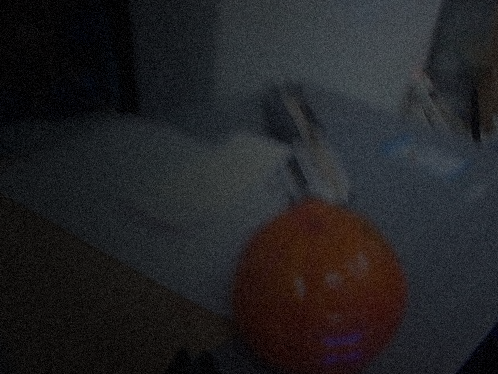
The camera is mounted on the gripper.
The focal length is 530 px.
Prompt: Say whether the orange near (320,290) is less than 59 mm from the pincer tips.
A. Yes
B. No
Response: B

